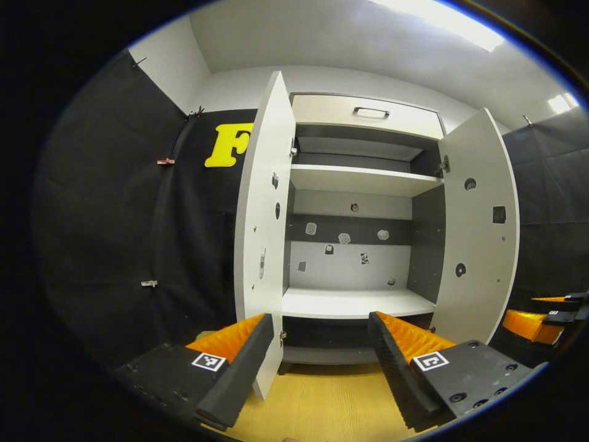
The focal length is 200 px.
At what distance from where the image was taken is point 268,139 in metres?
0.317

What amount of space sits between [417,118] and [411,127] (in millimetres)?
64

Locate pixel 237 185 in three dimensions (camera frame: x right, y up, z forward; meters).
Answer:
(-0.272, 0.192, 0.894)

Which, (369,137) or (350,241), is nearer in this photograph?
(369,137)

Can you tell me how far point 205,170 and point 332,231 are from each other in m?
0.725

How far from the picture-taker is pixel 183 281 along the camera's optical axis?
89.1cm

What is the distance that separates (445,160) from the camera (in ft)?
1.380

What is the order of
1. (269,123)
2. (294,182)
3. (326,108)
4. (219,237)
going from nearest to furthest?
(269,123), (326,108), (294,182), (219,237)

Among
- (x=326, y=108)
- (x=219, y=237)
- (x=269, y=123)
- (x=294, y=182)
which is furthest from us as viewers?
(x=219, y=237)

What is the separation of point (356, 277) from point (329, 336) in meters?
0.296

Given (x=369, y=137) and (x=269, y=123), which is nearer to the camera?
(x=269, y=123)

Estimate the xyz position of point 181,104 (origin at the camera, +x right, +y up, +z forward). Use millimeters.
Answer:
(-823, 915, 970)

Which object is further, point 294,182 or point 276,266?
point 294,182

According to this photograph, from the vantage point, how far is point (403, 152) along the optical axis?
628 millimetres

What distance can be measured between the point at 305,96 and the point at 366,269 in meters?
0.769

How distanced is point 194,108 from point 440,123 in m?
1.446

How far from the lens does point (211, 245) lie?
34.87 inches

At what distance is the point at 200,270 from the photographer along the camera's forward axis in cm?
88.4

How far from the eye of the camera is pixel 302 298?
0.631 metres

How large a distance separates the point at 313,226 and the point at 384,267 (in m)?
0.351

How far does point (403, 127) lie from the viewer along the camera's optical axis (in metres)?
0.468

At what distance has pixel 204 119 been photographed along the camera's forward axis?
980 mm

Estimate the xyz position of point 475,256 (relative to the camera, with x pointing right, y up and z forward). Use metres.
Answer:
(0.400, -0.090, 0.294)
